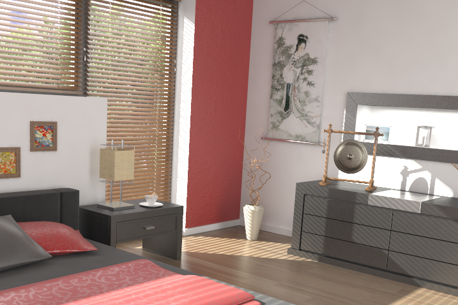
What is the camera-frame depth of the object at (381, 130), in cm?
487.1
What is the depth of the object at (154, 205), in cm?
427.2
